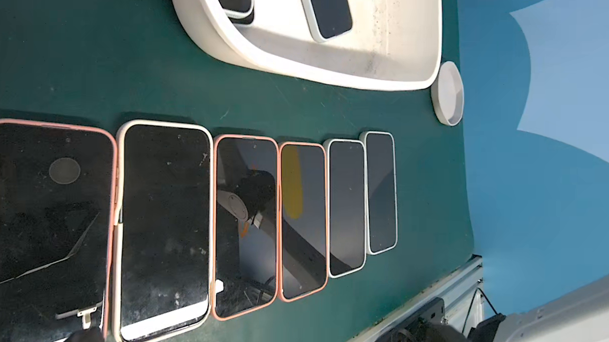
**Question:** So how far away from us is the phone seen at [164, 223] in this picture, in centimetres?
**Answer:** 25.3 centimetres.

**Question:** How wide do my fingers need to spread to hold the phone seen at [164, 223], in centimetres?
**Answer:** 7.4 centimetres.

